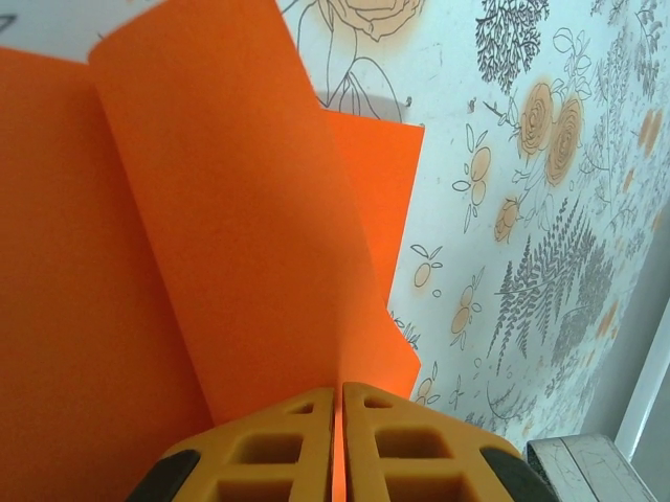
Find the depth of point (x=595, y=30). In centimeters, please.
17.5 centimeters

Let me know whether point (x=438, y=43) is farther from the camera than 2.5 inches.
Yes

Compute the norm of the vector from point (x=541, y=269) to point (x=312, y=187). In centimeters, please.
18.8 centimeters

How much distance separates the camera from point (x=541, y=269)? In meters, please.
0.219 meters

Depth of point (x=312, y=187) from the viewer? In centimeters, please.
7.2 centimeters

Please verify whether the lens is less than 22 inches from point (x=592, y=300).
Yes

